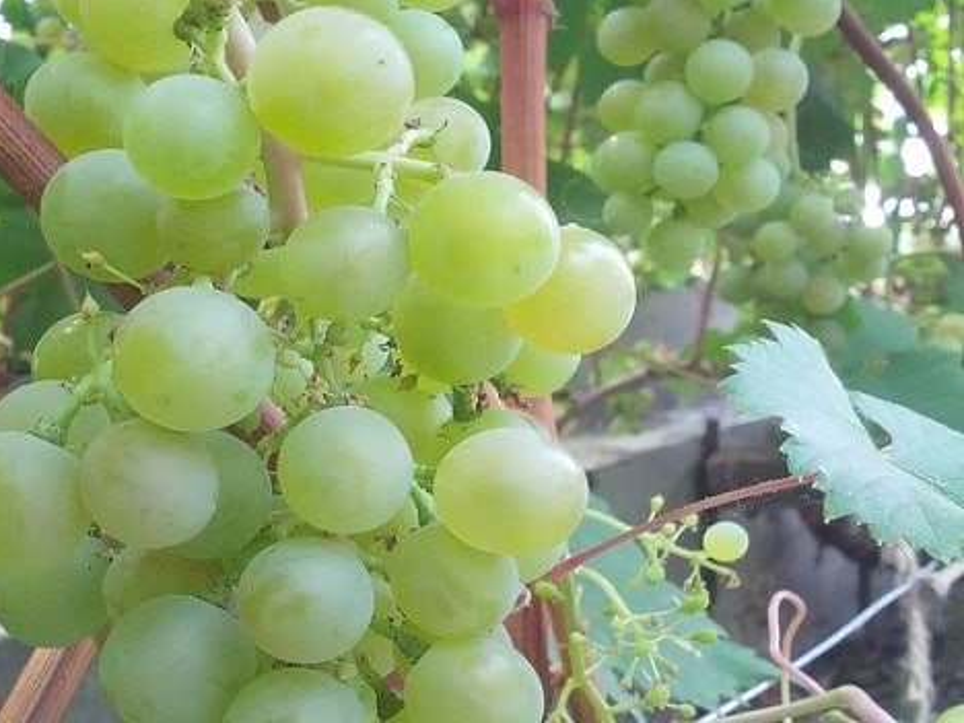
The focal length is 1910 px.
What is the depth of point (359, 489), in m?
0.232
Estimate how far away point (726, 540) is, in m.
0.320
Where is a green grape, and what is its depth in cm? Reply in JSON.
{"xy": [330, 87], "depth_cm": 22.8}
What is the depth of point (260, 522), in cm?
24.1
